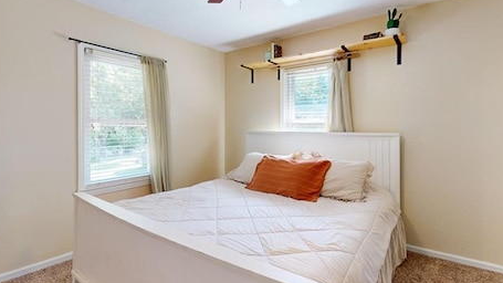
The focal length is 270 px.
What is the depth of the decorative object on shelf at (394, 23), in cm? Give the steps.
Opposite edges: (395, 7), (391, 36)
Physical size ~ 26.5 cm
Size in the image = sqrt((395 - 391)**2 + (36 - 7)**2) = 29 px
Distance = focal length * physical size / size in the image = 270 * 26.5 / 29 = 246.7 cm
